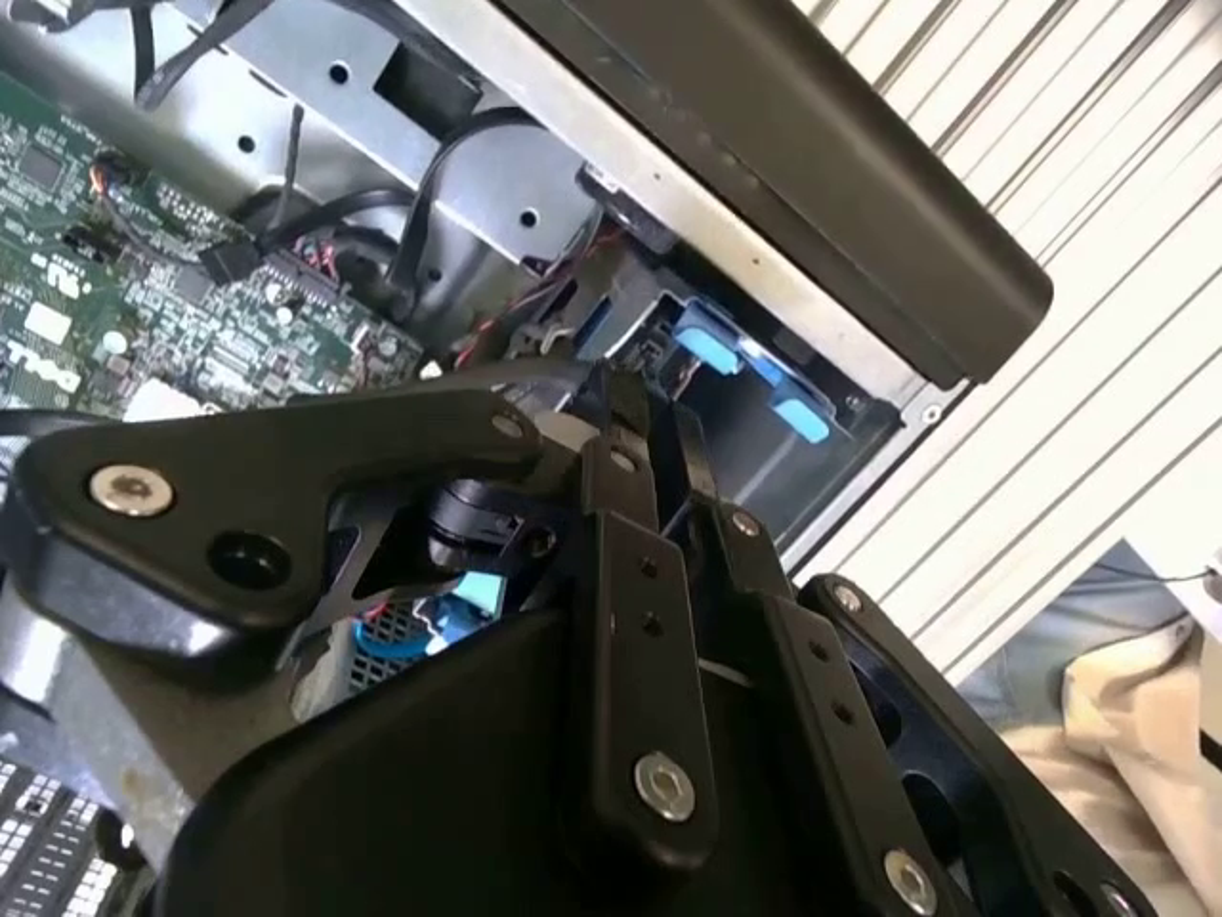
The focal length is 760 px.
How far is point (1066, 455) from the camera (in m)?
0.404
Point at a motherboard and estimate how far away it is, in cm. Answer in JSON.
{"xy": [111, 323], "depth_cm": 29.0}
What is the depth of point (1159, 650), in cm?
67.7
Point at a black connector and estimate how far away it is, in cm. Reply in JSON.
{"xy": [226, 262], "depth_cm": 26.4}
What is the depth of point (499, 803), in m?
0.064
